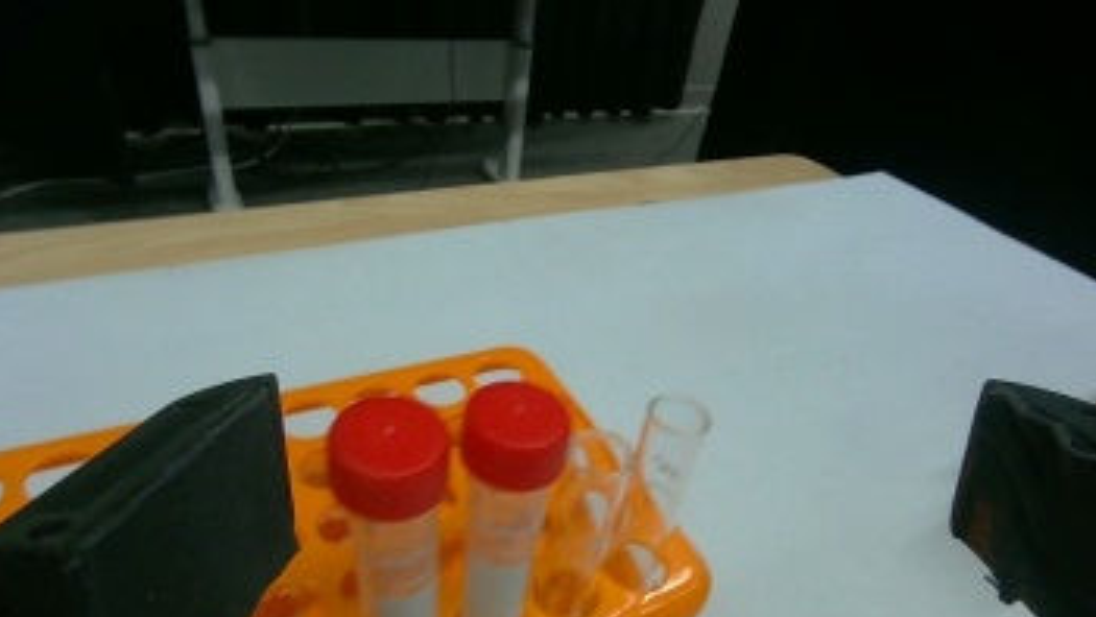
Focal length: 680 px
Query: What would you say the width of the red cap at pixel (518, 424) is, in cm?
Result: 1.9 centimetres
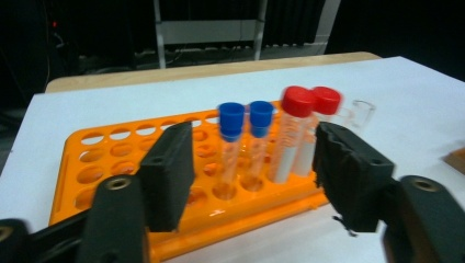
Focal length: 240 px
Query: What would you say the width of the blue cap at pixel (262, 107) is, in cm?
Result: 1.3 centimetres
